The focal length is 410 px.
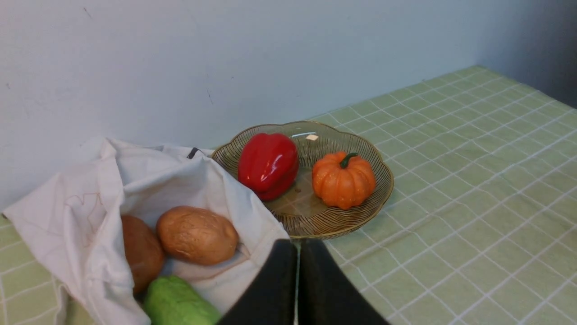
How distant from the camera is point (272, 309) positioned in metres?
0.079

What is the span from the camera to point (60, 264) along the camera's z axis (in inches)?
16.98

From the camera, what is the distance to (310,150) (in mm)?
629

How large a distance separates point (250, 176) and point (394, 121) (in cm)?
36.5

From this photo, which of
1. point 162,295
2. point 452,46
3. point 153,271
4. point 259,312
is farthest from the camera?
point 452,46

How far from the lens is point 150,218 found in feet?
1.485

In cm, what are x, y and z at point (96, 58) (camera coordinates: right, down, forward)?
(-22.6, -12.7, 47.9)

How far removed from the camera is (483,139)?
725 millimetres

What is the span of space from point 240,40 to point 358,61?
0.848 feet

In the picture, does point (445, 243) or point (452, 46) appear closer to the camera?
point (445, 243)

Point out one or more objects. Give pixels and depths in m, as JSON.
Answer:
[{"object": "darker side wall", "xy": [541, 45], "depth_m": 1.138}]

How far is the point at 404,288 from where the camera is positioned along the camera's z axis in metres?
0.444

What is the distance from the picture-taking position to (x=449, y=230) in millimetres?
521

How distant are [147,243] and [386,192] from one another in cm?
29.9

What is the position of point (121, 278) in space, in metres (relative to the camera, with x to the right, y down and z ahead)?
(-0.140, 0.092, 0.340)

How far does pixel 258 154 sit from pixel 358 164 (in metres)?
0.131

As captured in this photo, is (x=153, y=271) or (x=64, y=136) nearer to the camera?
(x=153, y=271)

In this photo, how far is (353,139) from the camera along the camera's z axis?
614mm
